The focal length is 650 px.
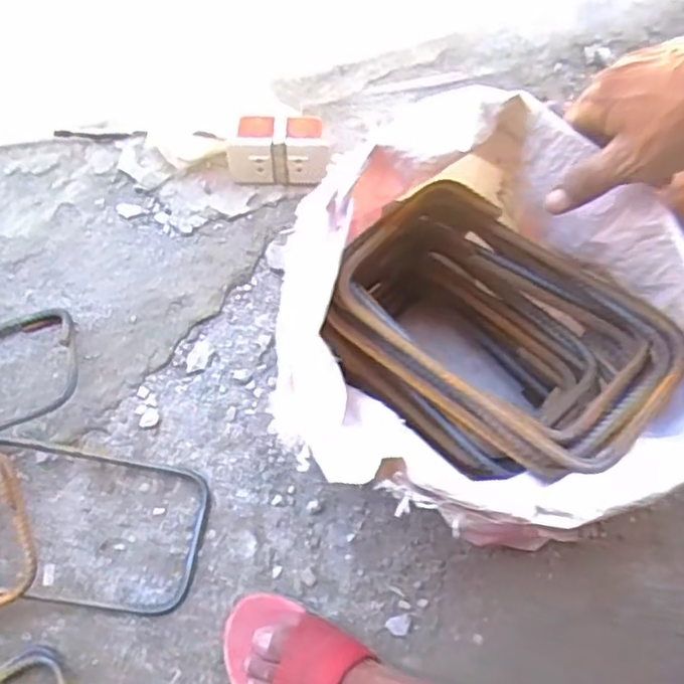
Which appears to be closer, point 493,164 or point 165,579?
point 493,164

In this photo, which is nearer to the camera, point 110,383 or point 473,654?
point 473,654

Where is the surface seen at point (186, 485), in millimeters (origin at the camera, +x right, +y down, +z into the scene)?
(-167, 154, 702)

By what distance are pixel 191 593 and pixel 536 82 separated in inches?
30.18

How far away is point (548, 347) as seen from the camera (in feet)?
1.965

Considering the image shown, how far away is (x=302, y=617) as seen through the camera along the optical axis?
2.094ft

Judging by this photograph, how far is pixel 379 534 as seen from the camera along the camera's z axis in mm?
687

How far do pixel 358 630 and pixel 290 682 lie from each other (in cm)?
8.7

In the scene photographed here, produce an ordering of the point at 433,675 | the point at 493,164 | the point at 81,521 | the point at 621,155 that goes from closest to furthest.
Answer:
the point at 621,155 → the point at 493,164 → the point at 433,675 → the point at 81,521

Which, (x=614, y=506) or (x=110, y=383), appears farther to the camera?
(x=110, y=383)

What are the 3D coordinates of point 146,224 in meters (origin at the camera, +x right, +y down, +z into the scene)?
(-0.240, -0.144, 0.801)

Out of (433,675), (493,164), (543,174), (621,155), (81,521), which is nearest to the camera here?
(621,155)

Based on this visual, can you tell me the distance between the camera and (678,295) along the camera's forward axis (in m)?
0.445

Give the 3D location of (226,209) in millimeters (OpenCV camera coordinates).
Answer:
(-141, -162, 800)

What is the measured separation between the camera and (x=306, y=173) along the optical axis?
78.1 cm

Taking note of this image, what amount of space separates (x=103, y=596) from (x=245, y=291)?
363 millimetres

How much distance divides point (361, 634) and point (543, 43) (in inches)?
29.78

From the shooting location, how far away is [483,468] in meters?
0.523

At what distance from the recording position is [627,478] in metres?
0.420

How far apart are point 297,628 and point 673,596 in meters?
0.374

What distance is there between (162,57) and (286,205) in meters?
0.262

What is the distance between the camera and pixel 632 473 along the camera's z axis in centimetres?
42.4

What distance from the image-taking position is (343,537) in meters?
0.685
